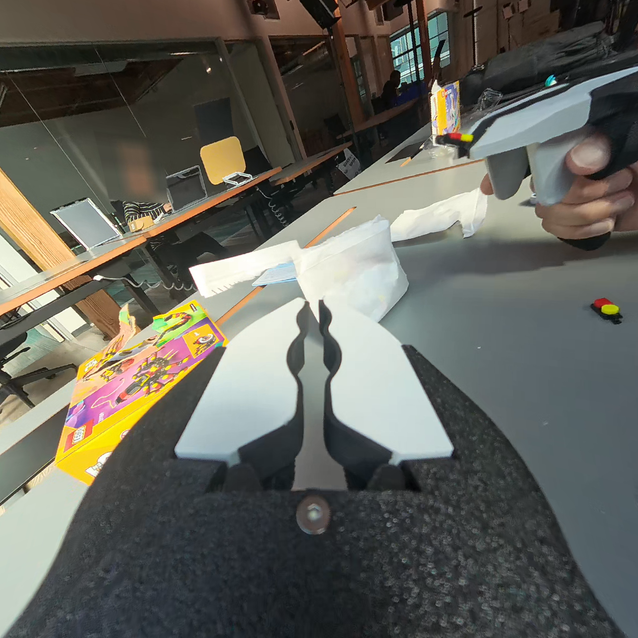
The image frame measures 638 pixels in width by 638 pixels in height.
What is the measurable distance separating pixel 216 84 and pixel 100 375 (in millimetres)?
5468

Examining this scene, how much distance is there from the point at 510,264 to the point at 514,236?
6.3 centimetres

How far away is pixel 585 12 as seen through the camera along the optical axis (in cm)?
306.6

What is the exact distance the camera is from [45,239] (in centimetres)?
178.5

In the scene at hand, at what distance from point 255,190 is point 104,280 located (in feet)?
3.99

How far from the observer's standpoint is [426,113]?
14.081 feet

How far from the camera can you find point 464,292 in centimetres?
26.9

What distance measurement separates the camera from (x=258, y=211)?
8.197ft

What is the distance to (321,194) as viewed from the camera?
4184mm

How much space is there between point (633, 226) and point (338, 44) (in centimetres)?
577.6

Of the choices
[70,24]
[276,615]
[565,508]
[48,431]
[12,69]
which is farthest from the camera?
[70,24]

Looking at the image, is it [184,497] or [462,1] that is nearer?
[184,497]

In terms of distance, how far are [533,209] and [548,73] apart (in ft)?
4.05

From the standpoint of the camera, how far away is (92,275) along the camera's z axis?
54.01 inches

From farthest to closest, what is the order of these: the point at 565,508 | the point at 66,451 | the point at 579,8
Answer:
1. the point at 579,8
2. the point at 66,451
3. the point at 565,508

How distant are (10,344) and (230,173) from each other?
177.2 centimetres

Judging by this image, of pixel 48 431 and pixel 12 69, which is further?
pixel 12 69

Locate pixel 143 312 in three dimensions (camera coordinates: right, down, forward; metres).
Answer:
(-1.813, -0.070, 2.907)

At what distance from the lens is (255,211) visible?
2514mm

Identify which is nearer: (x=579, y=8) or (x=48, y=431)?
(x=48, y=431)

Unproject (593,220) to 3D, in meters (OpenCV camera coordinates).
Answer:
(0.198, -0.072, 0.206)

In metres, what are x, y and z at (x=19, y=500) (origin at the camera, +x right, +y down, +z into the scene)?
(-0.254, 0.153, 0.238)

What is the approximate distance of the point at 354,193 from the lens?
76.4 cm
